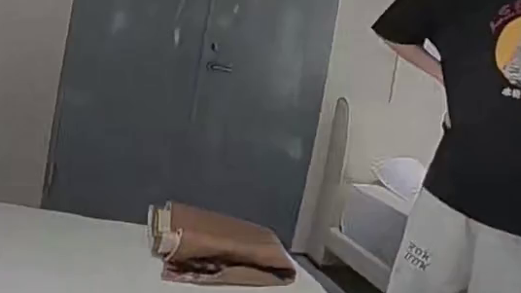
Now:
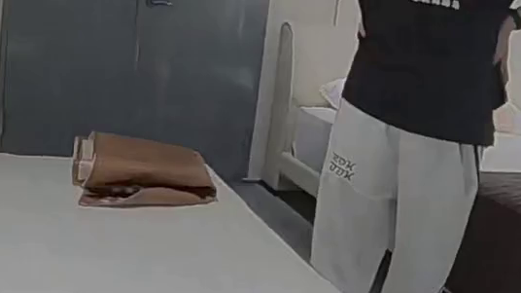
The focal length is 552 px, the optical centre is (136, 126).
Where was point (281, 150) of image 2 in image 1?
[328, 225]
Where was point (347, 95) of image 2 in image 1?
[428, 185]
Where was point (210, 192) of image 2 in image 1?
[290, 274]
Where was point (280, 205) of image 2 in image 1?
[333, 285]
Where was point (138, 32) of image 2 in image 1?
[196, 96]
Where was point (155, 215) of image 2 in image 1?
out of view
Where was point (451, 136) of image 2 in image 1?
out of view
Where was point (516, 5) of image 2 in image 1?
out of view
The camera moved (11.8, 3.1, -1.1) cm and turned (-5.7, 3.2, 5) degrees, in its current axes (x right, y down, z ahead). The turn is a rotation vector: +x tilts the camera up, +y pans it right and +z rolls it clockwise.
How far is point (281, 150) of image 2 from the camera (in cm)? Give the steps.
Same point in image 1: (328, 225)
Lens distortion: too large to triangulate
Depth ≈ 301.2 cm
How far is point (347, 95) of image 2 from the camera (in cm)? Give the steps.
Same point in image 1: (428, 185)
Lens distortion: too large to triangulate
Depth ≈ 116.3 cm
